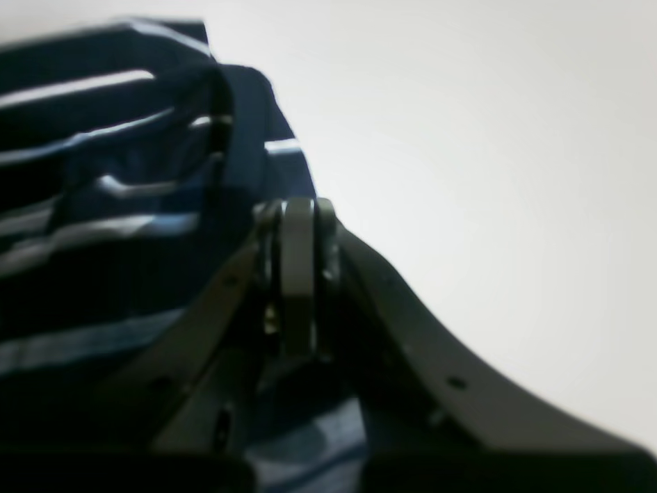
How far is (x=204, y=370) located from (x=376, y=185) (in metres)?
0.17

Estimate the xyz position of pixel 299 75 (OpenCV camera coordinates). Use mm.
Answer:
(-14, -84, 188)

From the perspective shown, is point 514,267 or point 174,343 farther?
point 514,267

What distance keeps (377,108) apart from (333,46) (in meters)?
0.04

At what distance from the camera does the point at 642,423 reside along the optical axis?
0.34m

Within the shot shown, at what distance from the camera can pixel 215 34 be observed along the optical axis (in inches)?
6.80

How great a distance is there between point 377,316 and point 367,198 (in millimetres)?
145

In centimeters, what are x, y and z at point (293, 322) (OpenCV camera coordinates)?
(-0.8, 1.8, 9.1)

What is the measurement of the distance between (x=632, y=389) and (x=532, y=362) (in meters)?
0.13

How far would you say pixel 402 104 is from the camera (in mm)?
212

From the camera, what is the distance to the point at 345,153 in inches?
7.97

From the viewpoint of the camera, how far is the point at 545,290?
270mm

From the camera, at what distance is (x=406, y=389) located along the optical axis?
0.06 m

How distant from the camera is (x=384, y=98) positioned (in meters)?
0.21

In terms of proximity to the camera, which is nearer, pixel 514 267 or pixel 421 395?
pixel 421 395

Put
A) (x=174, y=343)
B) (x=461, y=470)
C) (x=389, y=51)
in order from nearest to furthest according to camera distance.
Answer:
(x=461, y=470), (x=174, y=343), (x=389, y=51)

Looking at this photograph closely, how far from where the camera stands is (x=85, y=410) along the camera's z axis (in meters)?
0.05

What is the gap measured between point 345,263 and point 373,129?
138 mm

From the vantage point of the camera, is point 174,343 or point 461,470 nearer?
point 461,470

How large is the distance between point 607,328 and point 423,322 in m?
0.31

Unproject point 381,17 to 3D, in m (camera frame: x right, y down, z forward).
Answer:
(0.028, -0.120, 0.199)

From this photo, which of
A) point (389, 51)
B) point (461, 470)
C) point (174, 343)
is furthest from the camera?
point (389, 51)

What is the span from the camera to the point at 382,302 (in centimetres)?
7.4
